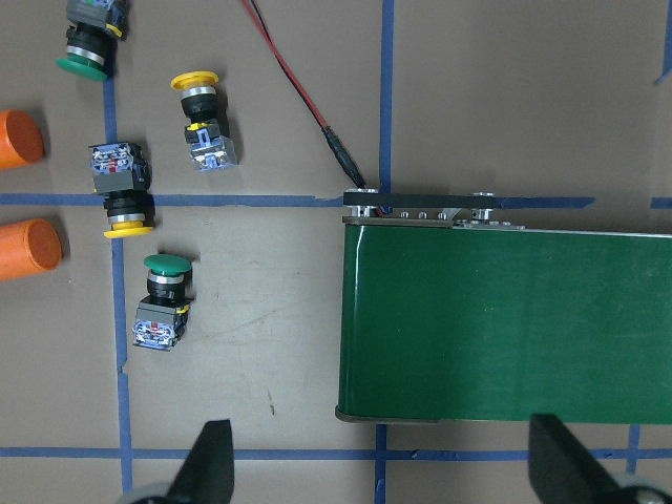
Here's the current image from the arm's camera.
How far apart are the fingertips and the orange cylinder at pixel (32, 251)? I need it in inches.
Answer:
About 14.0 inches from the orange cylinder at pixel (32, 251).
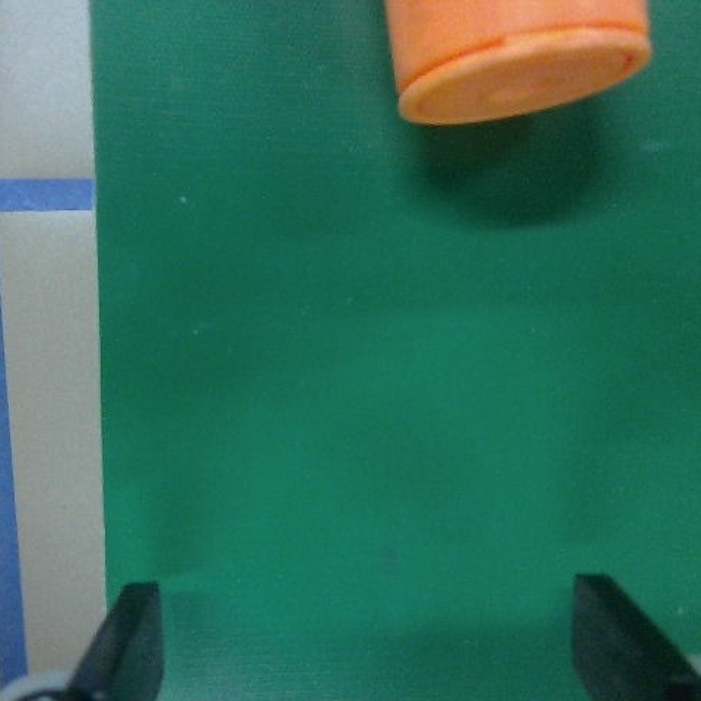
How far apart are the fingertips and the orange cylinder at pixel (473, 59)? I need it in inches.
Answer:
About 4.6 inches from the orange cylinder at pixel (473, 59).
